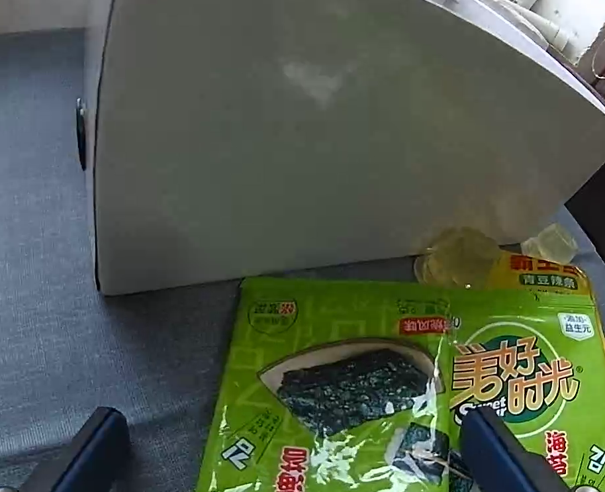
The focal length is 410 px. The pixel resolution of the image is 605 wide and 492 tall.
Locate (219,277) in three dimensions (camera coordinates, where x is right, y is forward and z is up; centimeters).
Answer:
(-3.2, 15.5, -1.2)

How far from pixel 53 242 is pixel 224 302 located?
0.073 metres

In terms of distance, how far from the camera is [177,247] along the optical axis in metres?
0.130

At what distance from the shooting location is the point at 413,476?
9.5cm

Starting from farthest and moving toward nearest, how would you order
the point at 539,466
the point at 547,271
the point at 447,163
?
the point at 547,271 → the point at 447,163 → the point at 539,466

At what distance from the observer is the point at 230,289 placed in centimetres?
15.7

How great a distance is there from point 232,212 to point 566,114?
152 mm

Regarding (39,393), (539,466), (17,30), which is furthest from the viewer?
(17,30)

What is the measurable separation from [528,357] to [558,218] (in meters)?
0.302

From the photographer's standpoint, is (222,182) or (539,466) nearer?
(539,466)

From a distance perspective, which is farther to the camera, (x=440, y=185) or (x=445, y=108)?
(x=440, y=185)

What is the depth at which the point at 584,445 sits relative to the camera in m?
0.097

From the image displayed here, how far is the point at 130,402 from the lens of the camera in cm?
11.4

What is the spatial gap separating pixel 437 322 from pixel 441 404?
31 millimetres

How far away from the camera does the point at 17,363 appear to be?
105 mm

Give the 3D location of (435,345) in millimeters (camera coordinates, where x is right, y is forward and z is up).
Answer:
(44, 126, -32)

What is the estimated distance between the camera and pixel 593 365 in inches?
4.55

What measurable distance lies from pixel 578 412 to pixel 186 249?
145 mm

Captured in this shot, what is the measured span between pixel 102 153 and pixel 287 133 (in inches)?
1.91

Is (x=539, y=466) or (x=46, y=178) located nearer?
(x=539, y=466)

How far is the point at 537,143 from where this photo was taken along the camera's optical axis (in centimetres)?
16.1

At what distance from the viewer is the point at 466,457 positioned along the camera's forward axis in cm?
9.9

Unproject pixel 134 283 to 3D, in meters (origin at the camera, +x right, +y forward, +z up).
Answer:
(-0.059, 0.135, -0.012)
